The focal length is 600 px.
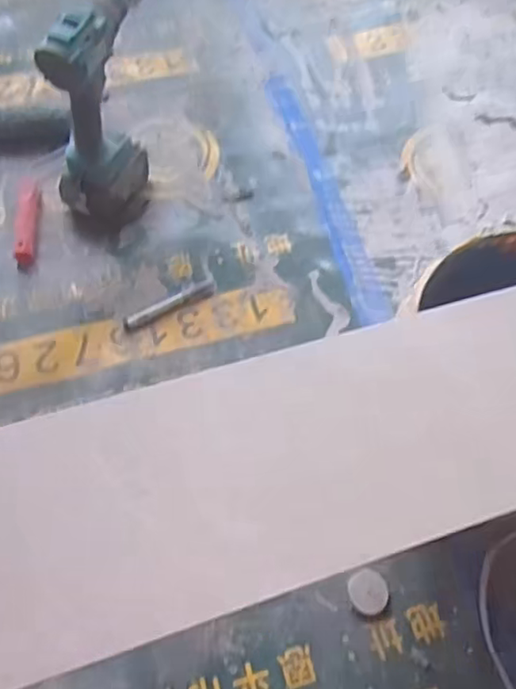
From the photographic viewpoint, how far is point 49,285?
78.9 centimetres

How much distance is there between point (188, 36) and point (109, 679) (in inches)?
37.74

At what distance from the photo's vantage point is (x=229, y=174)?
888mm

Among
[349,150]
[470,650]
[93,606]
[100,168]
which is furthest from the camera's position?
[349,150]

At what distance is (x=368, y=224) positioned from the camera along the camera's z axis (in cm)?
85.0

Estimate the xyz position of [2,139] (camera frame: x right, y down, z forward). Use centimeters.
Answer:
(-38.0, -30.4, 87.7)

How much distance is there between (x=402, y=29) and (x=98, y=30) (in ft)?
2.040

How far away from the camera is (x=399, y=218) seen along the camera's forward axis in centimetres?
86.1

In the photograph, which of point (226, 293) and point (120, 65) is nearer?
point (226, 293)

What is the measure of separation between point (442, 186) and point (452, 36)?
0.338 metres

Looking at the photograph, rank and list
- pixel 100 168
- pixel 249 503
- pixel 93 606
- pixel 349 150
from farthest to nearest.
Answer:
pixel 349 150 > pixel 100 168 > pixel 249 503 > pixel 93 606

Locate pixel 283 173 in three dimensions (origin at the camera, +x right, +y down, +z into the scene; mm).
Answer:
(38, -254, 891)

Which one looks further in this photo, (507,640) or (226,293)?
(226,293)

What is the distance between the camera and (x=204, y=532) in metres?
0.409

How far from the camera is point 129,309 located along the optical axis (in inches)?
30.67

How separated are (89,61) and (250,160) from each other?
31.3cm

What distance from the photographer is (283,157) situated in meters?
0.905

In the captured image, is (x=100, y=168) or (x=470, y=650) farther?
(x=100, y=168)

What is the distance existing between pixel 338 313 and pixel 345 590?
333mm

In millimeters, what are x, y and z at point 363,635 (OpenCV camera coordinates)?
(106, 294, 628)

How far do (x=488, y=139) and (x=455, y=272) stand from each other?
1.574ft

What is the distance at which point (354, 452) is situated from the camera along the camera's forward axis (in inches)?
18.80

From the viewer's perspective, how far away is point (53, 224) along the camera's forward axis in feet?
2.706
